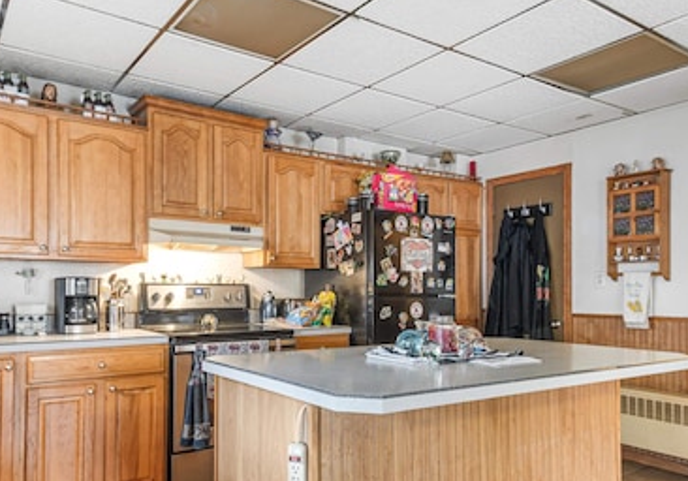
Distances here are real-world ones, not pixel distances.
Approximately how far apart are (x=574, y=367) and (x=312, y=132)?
308 centimetres

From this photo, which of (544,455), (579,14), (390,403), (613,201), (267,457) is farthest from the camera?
(613,201)

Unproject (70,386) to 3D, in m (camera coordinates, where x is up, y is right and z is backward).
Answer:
(-0.77, -1.45, -2.68)

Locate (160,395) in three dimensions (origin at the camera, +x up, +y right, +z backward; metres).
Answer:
(-0.90, -1.06, -2.98)

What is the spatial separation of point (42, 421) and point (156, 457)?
2.21 ft

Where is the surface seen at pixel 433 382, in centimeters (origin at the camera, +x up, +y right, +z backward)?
(-42, 25, -161)

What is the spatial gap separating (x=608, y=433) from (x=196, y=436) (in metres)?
2.05

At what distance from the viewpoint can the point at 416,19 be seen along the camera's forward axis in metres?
2.78

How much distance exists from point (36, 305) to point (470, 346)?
2509 millimetres

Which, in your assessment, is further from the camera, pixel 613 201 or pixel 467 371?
pixel 613 201

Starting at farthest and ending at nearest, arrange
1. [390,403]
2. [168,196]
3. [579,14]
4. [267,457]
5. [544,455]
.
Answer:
[168,196] > [579,14] > [544,455] > [267,457] > [390,403]

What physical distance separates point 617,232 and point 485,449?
3022 mm

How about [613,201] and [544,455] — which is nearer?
[544,455]

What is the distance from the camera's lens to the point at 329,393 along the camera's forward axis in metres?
1.40

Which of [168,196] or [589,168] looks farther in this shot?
[589,168]

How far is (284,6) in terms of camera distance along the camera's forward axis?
2578mm

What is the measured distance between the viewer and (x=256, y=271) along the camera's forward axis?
427 centimetres

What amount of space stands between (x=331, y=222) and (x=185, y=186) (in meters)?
1.23

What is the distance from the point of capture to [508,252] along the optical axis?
517 centimetres

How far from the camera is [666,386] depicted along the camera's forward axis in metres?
4.14

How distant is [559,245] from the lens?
4891 mm

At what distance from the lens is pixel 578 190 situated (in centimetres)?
472

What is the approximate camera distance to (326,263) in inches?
170
